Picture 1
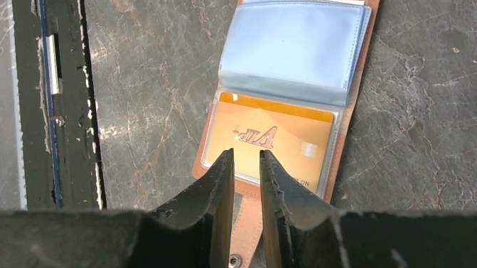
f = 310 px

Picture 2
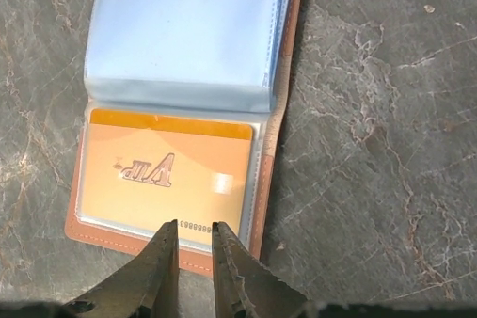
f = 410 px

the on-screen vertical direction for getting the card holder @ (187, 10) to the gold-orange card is down
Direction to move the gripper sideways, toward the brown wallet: left.
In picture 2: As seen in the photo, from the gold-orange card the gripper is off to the right.
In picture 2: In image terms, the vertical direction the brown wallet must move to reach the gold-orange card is up.
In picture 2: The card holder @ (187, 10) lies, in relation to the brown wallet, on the right side of it in the image.
